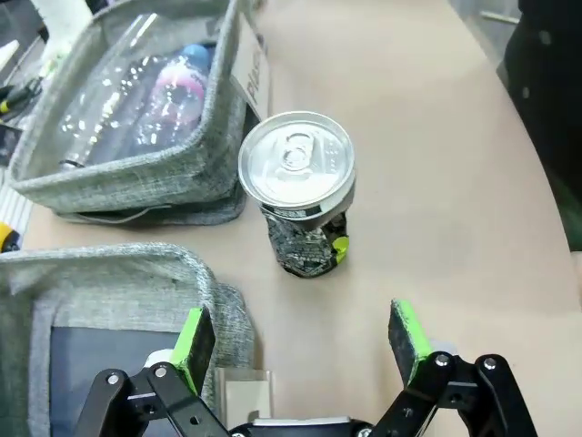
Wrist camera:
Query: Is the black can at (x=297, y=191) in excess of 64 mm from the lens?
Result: yes
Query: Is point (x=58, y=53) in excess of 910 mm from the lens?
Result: no
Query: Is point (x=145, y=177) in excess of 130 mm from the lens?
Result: yes
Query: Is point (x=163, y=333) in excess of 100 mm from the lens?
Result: yes
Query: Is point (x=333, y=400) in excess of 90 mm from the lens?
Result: yes
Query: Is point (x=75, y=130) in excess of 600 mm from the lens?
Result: no
